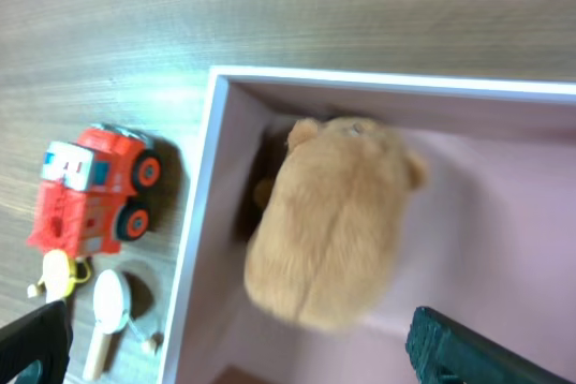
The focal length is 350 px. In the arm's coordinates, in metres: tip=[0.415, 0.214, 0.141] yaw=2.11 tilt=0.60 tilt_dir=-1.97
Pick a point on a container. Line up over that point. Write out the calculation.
Container: pixel (496, 266)
Going straight down, the gripper lands at: (305, 273)
Gap right in the image ≈ 0.093 m
Gap up in the image ≈ -0.003 m
Image right, in the arm's axes = (cos(yaw), sin(yaw)) = (cos(2.11), sin(2.11)) = (-0.513, 0.858)
Image up, in the arm's axes = (-sin(yaw), cos(yaw)) = (-0.858, -0.513)
Move = gap right × image right + gap up × image up = 0.093 × (-0.513, 0.858) + (-0.003) × (-0.858, -0.513) = (-0.045, 0.081) m
New position = tip + move = (0.415, 0.214) + (-0.045, 0.081) = (0.370, 0.295) m
Distance to move = √((-0.045)² + 0.081²) = 0.093 m
Lined up to begin with (within 0.02 m)? 0.093 ≥ 0.02, so no
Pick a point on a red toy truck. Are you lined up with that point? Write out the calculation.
Red toy truck: pixel (100, 171)
Going straight down, the gripper lands at: (305, 273)
Gap right in the image ≈ -0.151 m
Gap up in the image ≈ 0.055 m
Image right, in the arm's axes = (cos(yaw), sin(yaw)) = (cos(2.11), sin(2.11)) = (-0.513, 0.858)
Image up, in the arm's axes = (-sin(yaw), cos(yaw)) = (-0.858, -0.513)
Move = gap right × image right + gap up × image up = -0.151 × (-0.513, 0.858) + 0.055 × (-0.858, -0.513) = (0.030, -0.158) m
New position = tip + move = (0.415, 0.214) + (0.030, -0.158) = (0.445, 0.056) m
Distance to move = √(0.030² + (-0.158)²) = 0.161 m
Lined up (within 0.02 m)? 0.161 ≥ 0.02, so no
